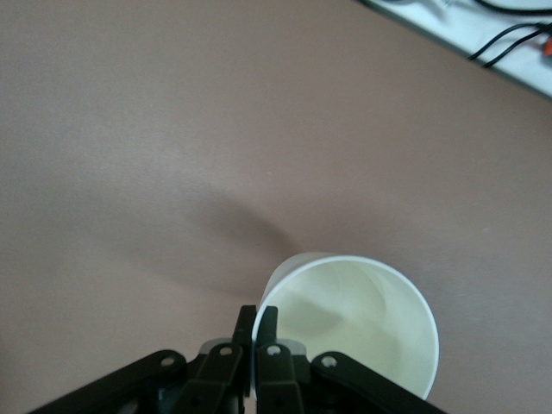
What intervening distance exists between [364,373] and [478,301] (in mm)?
209

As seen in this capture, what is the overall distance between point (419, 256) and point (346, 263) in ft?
0.290

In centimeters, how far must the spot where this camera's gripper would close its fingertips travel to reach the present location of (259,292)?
8.9

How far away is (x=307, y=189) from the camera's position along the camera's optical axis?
254 millimetres

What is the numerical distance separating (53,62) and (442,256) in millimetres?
327

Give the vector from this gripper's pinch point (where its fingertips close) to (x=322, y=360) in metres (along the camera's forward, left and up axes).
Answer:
(-0.054, -0.025, 0.012)

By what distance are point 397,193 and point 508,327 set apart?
14.2cm

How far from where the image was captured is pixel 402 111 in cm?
25.8

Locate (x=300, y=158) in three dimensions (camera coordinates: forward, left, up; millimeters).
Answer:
(254, -17, 40)

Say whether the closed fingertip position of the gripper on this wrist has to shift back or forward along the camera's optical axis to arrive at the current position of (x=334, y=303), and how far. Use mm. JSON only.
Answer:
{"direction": "forward", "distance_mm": 39}

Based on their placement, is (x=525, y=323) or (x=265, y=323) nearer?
(x=265, y=323)

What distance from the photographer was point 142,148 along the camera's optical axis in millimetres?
246

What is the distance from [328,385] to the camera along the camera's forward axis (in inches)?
4.07

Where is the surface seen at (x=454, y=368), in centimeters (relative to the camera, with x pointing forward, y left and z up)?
(26.4, -14.1, -12.6)

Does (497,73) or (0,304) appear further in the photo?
(497,73)

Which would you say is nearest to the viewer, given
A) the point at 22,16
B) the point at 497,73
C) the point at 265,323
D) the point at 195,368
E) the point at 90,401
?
the point at 90,401

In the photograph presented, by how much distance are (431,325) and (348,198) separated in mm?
134

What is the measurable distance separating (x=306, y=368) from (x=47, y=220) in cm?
22.5

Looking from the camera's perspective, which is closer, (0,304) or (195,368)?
(195,368)

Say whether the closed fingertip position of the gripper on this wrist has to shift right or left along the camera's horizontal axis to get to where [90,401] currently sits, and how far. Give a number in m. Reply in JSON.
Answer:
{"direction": "left", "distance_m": 0.041}

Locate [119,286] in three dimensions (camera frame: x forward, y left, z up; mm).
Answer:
(247, 118, -57)

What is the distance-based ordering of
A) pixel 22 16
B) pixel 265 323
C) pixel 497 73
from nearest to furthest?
pixel 265 323 → pixel 22 16 → pixel 497 73

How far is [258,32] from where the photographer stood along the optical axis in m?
0.250

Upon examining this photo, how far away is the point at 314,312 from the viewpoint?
0.205 m

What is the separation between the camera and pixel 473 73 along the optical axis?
26.1 cm

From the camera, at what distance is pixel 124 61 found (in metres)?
0.244

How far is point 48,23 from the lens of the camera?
0.241 metres
